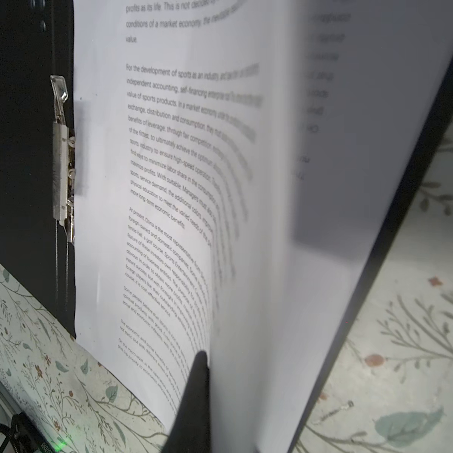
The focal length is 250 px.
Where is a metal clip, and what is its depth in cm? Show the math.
Position in the image: (63, 144)
Opposite edges: (62, 76), (64, 228)
Span in pixels = sqrt((64 - 62)^2 + (228 - 76)^2) = 152 px
Real span ≈ 11.9 cm
Distance from the camera = focal length * real span / span in pixels = 250 * 11.9 / 152 = 19.6 cm
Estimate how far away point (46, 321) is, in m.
0.31
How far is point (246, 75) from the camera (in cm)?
12.3
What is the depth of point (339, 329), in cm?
12.5
